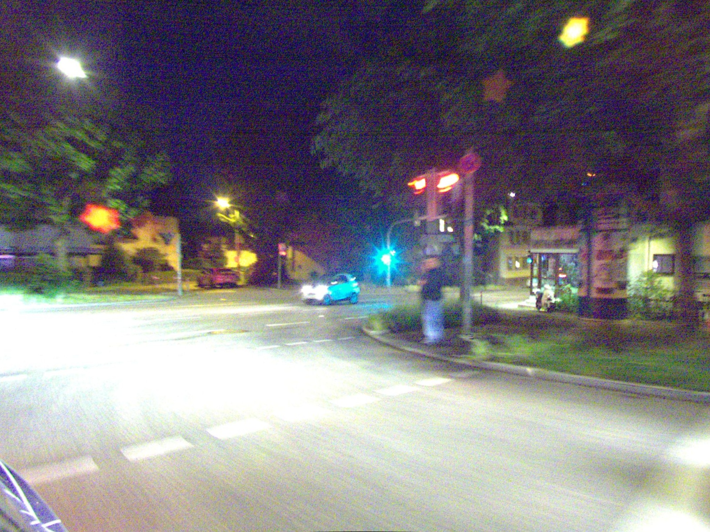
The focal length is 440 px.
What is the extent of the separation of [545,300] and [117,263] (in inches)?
1253

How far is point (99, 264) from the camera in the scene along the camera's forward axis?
39.8 meters

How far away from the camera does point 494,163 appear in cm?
1068

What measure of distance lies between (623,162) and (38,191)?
34.0m

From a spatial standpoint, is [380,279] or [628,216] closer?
[628,216]

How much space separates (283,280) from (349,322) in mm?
24478

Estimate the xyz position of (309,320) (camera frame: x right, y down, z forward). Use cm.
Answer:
(-141, 166, 1389)

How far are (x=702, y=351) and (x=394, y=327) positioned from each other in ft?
22.4

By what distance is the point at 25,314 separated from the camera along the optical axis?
1395 cm

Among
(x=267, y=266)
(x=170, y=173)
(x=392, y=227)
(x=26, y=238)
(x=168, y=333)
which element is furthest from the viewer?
(x=267, y=266)

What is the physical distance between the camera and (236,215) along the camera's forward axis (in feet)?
134

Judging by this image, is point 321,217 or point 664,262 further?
point 321,217

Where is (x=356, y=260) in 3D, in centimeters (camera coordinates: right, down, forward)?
(17, -63, 4842)

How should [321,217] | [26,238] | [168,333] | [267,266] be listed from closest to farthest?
[168,333] < [26,238] < [267,266] < [321,217]

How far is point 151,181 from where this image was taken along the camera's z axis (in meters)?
21.9

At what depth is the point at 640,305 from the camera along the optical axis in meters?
15.5

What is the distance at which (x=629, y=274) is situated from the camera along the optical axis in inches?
491

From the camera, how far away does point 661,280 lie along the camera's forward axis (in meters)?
17.5

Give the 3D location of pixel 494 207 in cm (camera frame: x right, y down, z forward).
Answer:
(574, -236, 1814)

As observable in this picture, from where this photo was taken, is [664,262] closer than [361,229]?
Yes

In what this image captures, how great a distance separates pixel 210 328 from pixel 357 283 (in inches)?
480

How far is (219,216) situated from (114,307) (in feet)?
86.1

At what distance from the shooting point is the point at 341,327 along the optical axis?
38.7 feet
